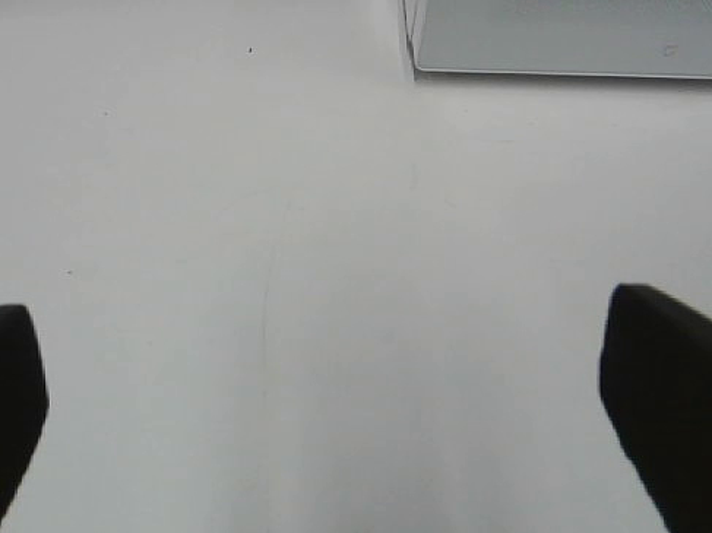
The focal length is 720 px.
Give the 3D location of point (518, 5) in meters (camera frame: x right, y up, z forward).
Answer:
(0.107, 0.173, 0.473)

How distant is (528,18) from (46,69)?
0.347 meters

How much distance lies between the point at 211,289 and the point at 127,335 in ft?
0.173

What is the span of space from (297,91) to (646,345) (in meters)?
0.441

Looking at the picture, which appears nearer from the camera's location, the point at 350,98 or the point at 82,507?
the point at 82,507

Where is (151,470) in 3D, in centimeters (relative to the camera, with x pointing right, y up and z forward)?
(-10.1, -10.1, 36.2)

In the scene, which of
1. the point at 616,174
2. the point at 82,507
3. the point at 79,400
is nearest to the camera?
the point at 82,507

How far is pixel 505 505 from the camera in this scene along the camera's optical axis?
0.367 metres

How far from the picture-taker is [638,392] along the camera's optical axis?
0.116 meters

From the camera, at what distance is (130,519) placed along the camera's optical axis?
350 millimetres

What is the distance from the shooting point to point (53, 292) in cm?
41.4

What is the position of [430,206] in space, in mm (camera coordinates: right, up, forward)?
(48, 39, 468)

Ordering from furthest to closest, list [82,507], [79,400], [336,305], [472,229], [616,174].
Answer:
[616,174] > [472,229] > [336,305] > [79,400] > [82,507]

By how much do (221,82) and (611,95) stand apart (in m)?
0.289

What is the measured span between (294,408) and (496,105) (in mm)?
272

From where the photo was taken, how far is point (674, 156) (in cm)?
50.6

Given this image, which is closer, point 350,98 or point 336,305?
point 336,305

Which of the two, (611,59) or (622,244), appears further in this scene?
(611,59)

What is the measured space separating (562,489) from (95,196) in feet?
1.049

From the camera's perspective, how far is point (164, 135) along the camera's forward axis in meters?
0.488

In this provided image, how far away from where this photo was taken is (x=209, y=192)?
0.462m

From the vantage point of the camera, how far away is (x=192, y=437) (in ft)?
1.224

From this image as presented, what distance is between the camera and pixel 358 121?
0.507 meters
